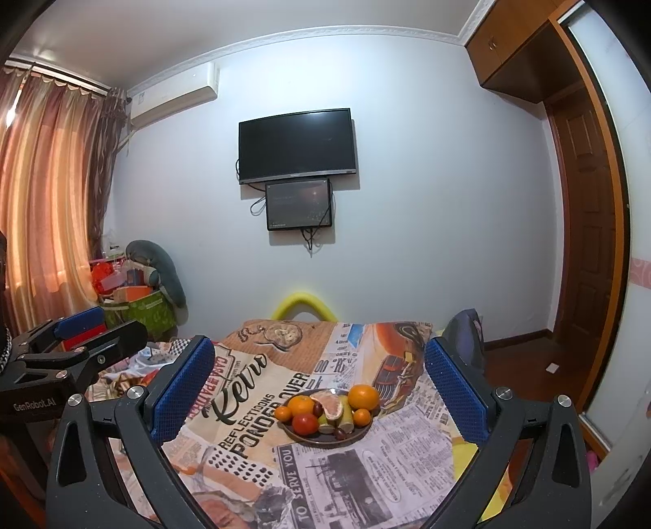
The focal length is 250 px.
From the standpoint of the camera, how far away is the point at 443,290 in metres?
1.508

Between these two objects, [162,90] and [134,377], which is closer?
[134,377]

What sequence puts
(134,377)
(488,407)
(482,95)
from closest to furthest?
(488,407) < (134,377) < (482,95)

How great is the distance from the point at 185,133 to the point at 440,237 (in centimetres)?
196.2

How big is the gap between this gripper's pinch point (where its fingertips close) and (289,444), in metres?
0.398

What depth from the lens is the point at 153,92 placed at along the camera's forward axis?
1299 millimetres

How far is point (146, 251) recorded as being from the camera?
1487mm

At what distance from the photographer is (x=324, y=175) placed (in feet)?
4.676

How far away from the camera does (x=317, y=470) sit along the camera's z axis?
328 mm

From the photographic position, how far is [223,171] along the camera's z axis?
1.526 m

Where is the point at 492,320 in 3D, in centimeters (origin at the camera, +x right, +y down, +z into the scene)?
(128.6, 37.5, 151.0)

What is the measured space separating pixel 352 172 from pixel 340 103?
0.510 m

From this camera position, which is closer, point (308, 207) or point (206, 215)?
point (308, 207)

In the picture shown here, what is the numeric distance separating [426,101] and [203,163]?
5.269 ft

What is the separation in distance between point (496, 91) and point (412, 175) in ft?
3.785

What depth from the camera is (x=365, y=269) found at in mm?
1539

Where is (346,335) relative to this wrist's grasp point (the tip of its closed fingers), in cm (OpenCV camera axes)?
(9.1, 18.0, 67.8)

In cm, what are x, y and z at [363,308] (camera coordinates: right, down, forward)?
(29.3, 24.9, 158.0)

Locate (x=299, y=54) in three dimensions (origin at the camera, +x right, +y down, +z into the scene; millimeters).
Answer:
(-137, -1557, 1323)

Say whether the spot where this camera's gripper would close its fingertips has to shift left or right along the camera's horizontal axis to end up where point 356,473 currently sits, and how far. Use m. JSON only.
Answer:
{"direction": "right", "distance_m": 0.063}

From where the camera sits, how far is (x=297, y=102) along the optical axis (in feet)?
4.598

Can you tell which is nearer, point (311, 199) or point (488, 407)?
point (488, 407)

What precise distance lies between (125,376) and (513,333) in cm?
238.9

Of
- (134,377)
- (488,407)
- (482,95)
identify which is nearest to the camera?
(488,407)

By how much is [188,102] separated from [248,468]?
2.154 metres

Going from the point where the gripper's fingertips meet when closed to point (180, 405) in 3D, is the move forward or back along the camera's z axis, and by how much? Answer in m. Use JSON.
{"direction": "back", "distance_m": 0.045}

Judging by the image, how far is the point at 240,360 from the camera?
0.683 m
